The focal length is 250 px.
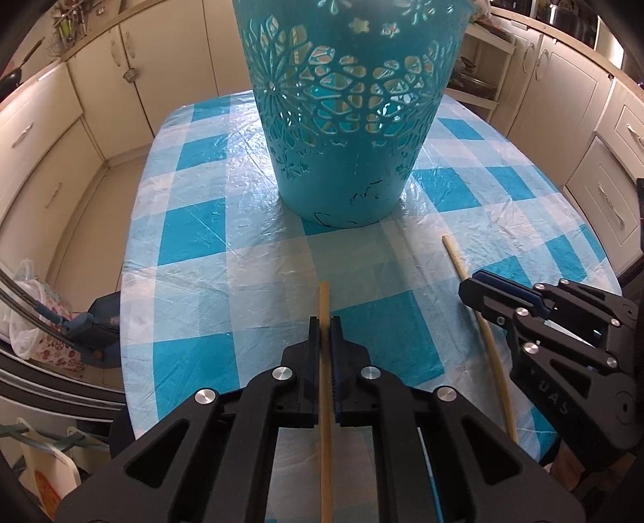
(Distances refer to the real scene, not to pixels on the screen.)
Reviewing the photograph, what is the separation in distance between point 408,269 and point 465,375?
0.078 meters

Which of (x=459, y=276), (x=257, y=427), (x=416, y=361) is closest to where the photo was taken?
(x=257, y=427)

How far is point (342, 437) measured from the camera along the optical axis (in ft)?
0.332

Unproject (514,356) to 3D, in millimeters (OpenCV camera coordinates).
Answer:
(85, 42, 78)

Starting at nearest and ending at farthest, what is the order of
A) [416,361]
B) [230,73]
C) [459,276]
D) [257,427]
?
[257,427] → [416,361] → [459,276] → [230,73]

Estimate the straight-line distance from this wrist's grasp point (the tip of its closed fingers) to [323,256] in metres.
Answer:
0.048

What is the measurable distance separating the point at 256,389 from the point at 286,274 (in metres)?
0.092

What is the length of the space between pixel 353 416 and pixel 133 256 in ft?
0.618

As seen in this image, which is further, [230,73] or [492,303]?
[230,73]

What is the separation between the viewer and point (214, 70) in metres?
0.685

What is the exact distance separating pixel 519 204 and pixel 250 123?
312 millimetres

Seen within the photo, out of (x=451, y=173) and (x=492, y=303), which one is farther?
(x=451, y=173)

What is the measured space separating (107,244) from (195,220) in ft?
2.844

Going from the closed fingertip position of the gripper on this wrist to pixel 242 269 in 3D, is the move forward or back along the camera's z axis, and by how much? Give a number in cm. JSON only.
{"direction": "forward", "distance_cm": 2.3}

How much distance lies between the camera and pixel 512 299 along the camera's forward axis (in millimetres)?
105

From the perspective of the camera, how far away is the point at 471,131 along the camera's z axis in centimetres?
26.9

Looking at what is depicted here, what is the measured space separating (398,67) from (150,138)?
1273mm

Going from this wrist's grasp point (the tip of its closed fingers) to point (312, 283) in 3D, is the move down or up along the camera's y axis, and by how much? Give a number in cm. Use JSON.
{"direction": "up", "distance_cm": 2.1}

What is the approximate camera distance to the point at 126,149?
870 mm

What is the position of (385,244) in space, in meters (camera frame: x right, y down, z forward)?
(0.045, -0.012, 0.165)

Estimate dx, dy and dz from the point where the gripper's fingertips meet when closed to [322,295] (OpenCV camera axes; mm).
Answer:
(1, -15, 11)

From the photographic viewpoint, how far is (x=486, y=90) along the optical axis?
58.1 cm

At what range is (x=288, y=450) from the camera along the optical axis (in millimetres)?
97

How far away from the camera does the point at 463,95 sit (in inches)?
24.59

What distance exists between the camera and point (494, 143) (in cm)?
25.7

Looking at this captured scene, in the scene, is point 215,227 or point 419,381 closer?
point 419,381

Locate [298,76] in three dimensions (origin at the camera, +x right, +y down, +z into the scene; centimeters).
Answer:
(-0.9, -7.7, 8.2)
